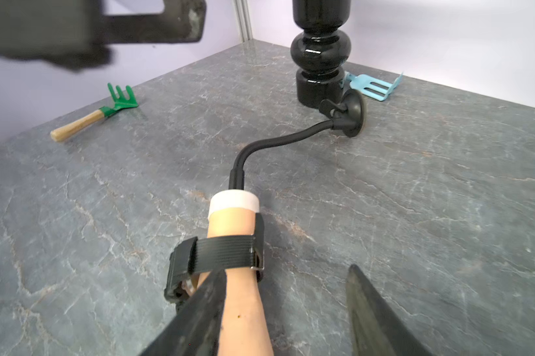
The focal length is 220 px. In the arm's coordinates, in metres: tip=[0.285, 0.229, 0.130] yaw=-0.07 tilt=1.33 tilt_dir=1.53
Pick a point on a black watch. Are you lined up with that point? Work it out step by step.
Black watch: pixel (228, 252)
Where the gripper would land if lowered straight down: (300, 349)
Offset right in the image ≈ -0.048 m
Offset up in the image ≈ 0.043 m
Image right, in the arm's axes = (cos(yaw), sin(yaw)) = (cos(-0.07), sin(-0.07)) = (0.998, -0.070)
Image up, in the arm's axes = (-sin(yaw), cos(yaw)) = (0.070, 0.998)
Move = offset right × image right + offset up × image up = -0.048 × (0.998, -0.070) + 0.043 × (0.070, 0.998) = (-0.045, 0.046) m
Target = tip + move = (0.285, 0.229) + (-0.045, 0.046) = (0.240, 0.275) m
Length of the move = √((-0.045)² + 0.046²) = 0.064 m
Lined up (within 0.02 m)? 0.064 ≥ 0.02, so no
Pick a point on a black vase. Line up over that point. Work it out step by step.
Black vase: pixel (320, 48)
Where the gripper would land if lowered straight down: (300, 349)
Offset right in the image ≈ 0.056 m
Offset up in the image ≈ 0.338 m
Image right, in the arm's axes = (cos(yaw), sin(yaw)) = (cos(-0.07), sin(-0.07)) = (0.998, -0.070)
Image up, in the arm's axes = (-sin(yaw), cos(yaw)) = (0.070, 0.998)
Move = offset right × image right + offset up × image up = 0.056 × (0.998, -0.070) + 0.338 × (0.070, 0.998) = (0.080, 0.333) m
Target = tip + move = (0.285, 0.229) + (0.080, 0.333) = (0.365, 0.562) m
Length of the move = √(0.080² + 0.333²) = 0.342 m
Lined up to begin with (within 0.02 m)? 0.342 ≥ 0.02, so no
